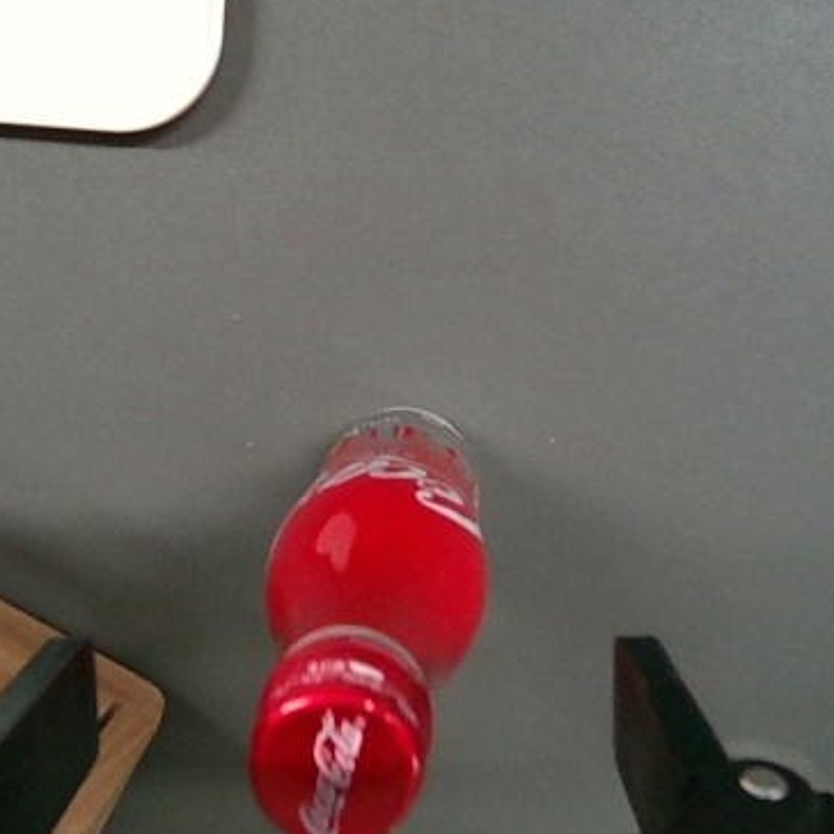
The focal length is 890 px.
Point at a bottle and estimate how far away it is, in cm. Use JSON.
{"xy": [376, 562], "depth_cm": 19.6}
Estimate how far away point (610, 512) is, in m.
0.31
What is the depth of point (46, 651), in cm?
13.2
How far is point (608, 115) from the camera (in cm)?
30.1
